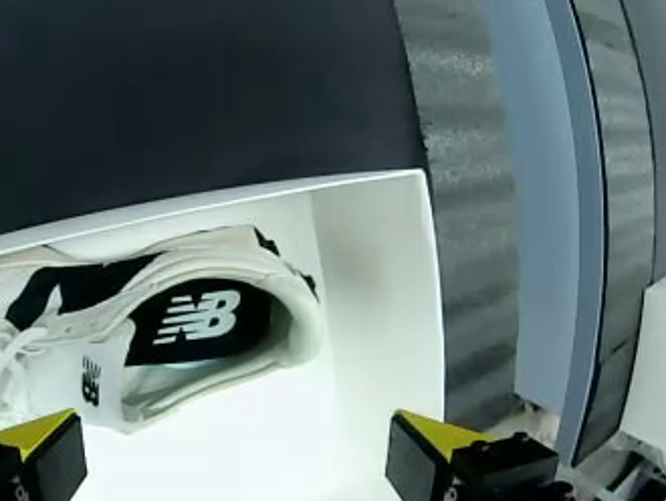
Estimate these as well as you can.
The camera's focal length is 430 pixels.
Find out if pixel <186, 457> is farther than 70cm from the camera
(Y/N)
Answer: N
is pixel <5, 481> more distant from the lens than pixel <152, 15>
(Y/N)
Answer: N
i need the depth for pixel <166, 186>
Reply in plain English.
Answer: Pixel <166, 186> lies at roughly 28.2cm from the camera.
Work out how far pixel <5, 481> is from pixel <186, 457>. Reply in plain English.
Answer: Straight-line distance, pixel <5, 481> to pixel <186, 457>: 28.9cm.
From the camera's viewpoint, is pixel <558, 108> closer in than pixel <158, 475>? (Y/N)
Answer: N
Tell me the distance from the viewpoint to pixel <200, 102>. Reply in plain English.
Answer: Pixel <200, 102> lies at roughly 28.6cm from the camera.
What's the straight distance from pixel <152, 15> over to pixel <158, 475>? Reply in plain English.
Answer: As the crow flies, pixel <152, 15> to pixel <158, 475> is 36.9cm.
